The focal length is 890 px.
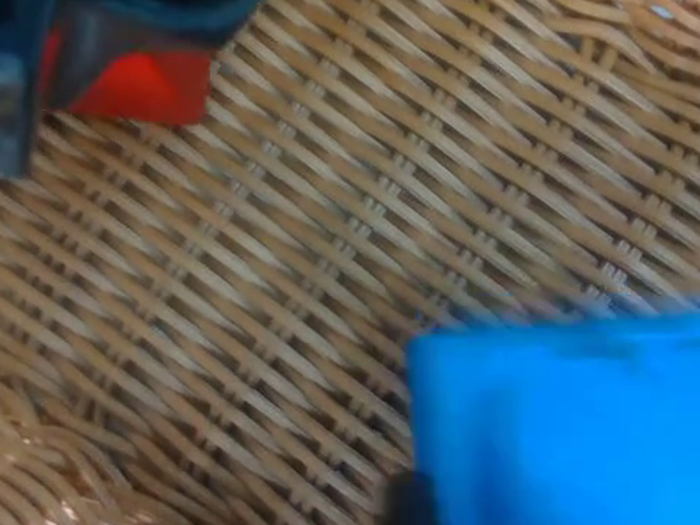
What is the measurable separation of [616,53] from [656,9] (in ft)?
0.04

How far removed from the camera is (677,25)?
0.18 m

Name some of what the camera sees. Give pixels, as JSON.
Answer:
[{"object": "blue cube", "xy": [604, 464]}]

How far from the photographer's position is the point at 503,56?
19.1 centimetres

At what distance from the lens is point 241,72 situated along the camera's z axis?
0.645ft

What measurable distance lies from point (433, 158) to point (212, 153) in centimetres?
4.8

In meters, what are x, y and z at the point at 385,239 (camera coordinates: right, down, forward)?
(0.007, -0.005, 0.186)

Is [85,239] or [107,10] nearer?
[107,10]

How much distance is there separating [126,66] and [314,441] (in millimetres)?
81

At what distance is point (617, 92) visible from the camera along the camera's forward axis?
18.7cm

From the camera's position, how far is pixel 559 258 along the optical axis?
0.596 feet

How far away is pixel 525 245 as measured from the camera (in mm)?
183

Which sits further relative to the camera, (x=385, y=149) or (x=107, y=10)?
(x=385, y=149)

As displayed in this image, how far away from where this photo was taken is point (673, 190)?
0.18 metres

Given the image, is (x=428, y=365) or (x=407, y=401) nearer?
(x=428, y=365)

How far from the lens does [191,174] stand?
0.19m

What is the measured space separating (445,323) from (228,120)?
65 mm

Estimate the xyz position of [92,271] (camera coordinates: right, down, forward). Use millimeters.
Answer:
(-55, 2, 191)
